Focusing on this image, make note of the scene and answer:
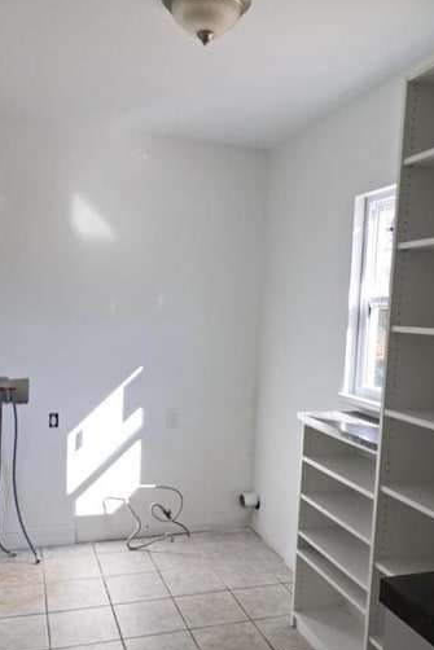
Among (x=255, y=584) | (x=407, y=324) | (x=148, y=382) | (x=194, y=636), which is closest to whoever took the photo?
(x=407, y=324)

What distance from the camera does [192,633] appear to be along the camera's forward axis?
2685 mm

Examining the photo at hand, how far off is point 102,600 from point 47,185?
243 centimetres

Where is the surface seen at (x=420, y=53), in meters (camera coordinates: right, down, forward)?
(0.83, -1.11, 2.49)

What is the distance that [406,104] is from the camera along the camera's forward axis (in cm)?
207

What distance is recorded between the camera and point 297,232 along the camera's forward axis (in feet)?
11.8

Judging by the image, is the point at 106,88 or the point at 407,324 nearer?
the point at 407,324

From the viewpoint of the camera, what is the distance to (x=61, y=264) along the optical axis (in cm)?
363

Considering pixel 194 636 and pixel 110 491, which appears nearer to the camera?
pixel 194 636

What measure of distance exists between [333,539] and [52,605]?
4.90 feet

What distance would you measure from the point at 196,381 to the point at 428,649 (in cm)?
311

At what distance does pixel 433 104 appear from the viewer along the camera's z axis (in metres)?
2.11

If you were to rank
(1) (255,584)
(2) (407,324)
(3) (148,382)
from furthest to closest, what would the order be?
(3) (148,382), (1) (255,584), (2) (407,324)

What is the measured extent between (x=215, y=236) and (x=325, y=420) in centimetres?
168

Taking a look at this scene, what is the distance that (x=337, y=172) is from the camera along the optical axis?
3.18 m

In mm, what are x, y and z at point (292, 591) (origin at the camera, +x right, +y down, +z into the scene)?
(418, 1493, 3139)

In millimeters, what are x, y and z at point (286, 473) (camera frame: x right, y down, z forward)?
(438, 943, 3594)

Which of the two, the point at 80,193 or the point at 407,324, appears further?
the point at 80,193

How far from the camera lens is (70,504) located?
367 cm

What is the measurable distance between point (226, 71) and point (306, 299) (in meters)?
1.33

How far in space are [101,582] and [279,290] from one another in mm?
2088

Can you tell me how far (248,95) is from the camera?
302cm

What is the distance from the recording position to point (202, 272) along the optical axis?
12.9 feet
